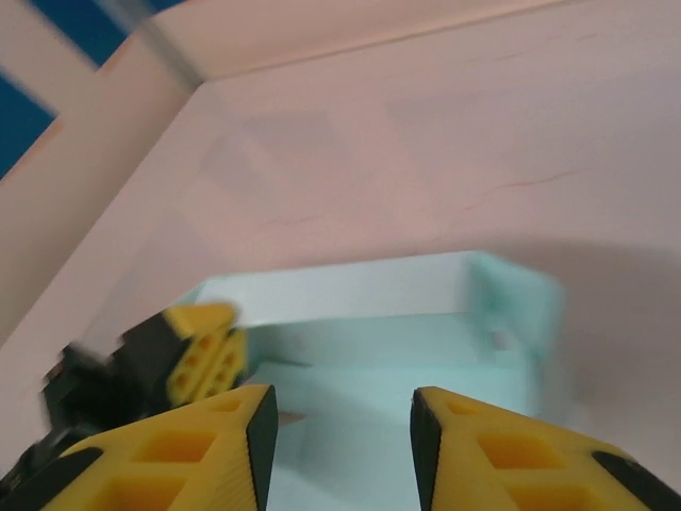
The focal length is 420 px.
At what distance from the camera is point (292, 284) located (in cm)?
26.5

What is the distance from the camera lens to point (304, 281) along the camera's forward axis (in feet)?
0.859

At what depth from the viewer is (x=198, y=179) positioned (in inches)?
23.66

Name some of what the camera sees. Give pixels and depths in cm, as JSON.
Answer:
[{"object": "box", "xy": [372, 319], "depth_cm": 23.2}]

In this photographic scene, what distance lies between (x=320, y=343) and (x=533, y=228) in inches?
6.86

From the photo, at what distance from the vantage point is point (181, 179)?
62.9 cm

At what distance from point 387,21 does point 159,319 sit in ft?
1.633

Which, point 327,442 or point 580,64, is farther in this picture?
point 580,64

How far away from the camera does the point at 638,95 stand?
319 millimetres

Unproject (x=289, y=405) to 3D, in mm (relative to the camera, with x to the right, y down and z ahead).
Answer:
(-38, 116, 323)

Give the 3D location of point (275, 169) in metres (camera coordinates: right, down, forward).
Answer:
(-0.078, -0.105, 0.515)

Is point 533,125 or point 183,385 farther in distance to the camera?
point 533,125

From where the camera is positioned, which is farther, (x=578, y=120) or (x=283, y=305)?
(x=578, y=120)

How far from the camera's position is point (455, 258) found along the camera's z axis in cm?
22.0

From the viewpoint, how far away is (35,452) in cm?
22.3

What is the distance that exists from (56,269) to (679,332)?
83.0cm

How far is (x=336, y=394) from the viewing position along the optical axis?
309 mm

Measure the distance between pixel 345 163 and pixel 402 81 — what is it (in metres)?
0.126
